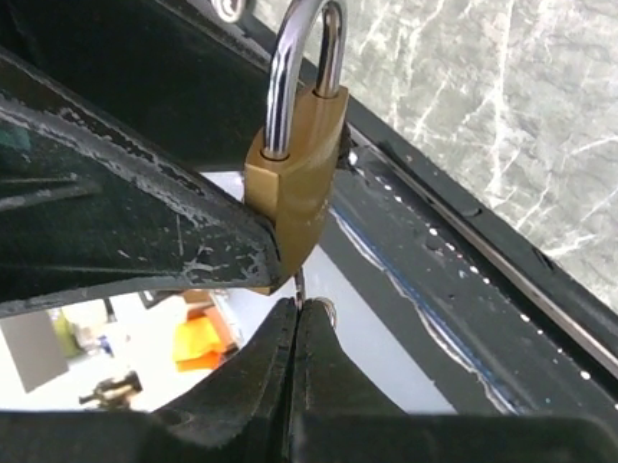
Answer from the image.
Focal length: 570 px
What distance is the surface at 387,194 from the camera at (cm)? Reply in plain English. The surface at 387,194 is at a depth of 38.8 cm.
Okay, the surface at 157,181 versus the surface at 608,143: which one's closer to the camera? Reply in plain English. Checking the surface at 157,181 against the surface at 608,143, the one with less depth is the surface at 157,181.
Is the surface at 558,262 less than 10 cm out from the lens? No
